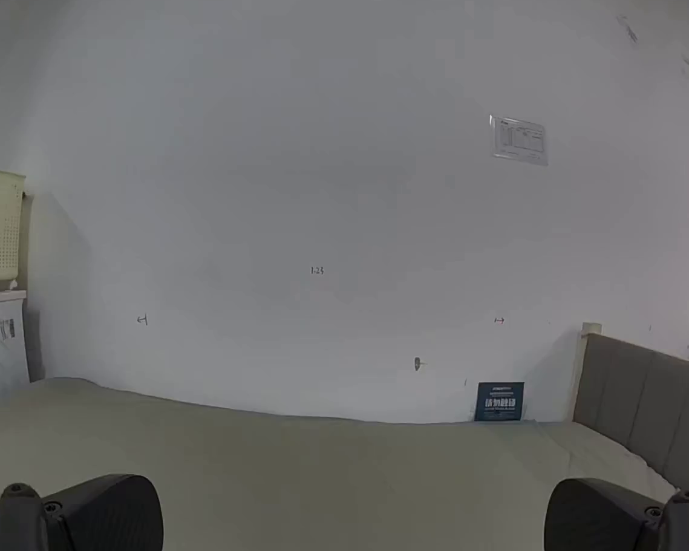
**Question:** Using depth, how far is the spot at pixel (465, 251) from the spot at pixel (371, 238)? Answer in a sentence.
**Answer:** The distance separating the spot at pixel (465, 251) and the spot at pixel (371, 238) is roughly 31.0 centimetres.

**Question:** Camera-to-spot at pixel (547, 435) range? Answer in a sentence.
**Answer:** The z-distance from the camera to the spot at pixel (547, 435) is 86.6 centimetres.

**Question:** Compute the depth of the spot at pixel (258, 347) in camera coordinates. Answer in a sentence.
**Answer:** The z-distance from the camera to the spot at pixel (258, 347) is 110.0 centimetres.

**Question:** Between the spot at pixel (650, 319) and the spot at pixel (259, 286), what's the distance? Answer in a sentence.
**Answer:** The spot at pixel (259, 286) lies at a distance from the spot at pixel (650, 319) of about 155.3 centimetres.

